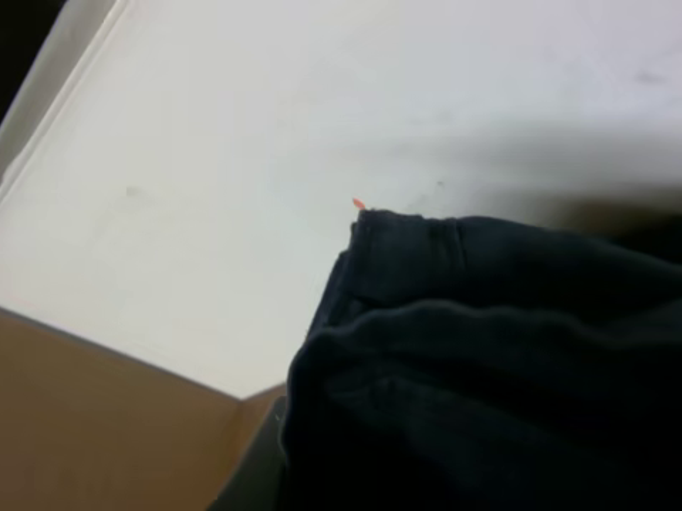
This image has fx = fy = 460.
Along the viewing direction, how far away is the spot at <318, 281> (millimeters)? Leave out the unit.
401

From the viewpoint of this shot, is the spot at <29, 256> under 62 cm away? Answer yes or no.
Yes

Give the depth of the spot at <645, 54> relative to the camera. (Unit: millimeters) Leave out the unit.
250

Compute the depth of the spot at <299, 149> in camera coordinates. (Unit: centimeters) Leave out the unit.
29.5

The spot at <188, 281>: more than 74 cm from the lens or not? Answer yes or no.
No

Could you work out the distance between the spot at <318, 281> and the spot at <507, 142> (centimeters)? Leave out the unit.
18.8

